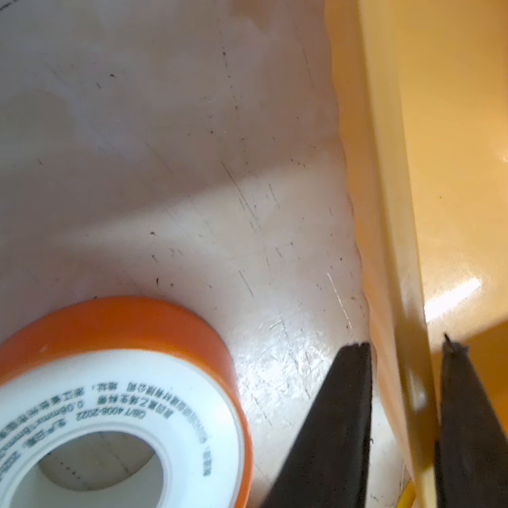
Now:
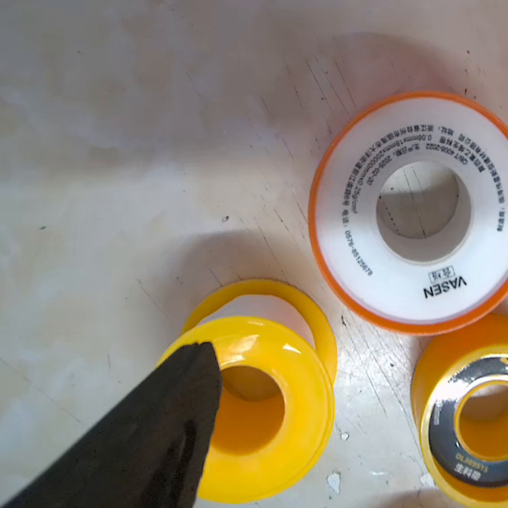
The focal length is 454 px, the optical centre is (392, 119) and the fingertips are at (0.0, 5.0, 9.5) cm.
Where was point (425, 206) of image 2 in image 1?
[121, 442]
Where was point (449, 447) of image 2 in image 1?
out of view
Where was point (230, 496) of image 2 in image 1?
out of view
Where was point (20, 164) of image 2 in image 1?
out of view
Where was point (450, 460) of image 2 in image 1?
out of view
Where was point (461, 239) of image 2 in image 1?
[156, 505]
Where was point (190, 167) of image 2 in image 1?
out of view
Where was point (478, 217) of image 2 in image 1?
[175, 471]
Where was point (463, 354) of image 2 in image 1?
out of view
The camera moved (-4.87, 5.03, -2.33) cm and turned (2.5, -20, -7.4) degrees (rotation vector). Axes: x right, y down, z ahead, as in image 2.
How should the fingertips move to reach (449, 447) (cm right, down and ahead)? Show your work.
In image 1: out of view, so can't triangulate
Estimated depth ≈ 15.3 cm
Right of the camera ≈ 1.9 cm
Down from the camera ≈ 10.4 cm
Offset = (right, down, depth) − fingertips = (1.9, 10.4, 15.3) − (0.0, 5.0, 9.5) = (1.9, 5.4, 5.8) cm
Between the fingers? no
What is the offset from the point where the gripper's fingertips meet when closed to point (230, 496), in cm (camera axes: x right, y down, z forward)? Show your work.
In image 1: out of view, so can't triangulate
Estimated depth ≈ 13.8 cm
Right of the camera ≈ -4.9 cm
Down from the camera ≈ 10.8 cm
Offset = (right, down, depth) − fingertips = (-4.9, 10.8, 13.8) − (0.0, 5.0, 9.5) = (-4.9, 5.8, 4.3) cm
Between the fingers? no
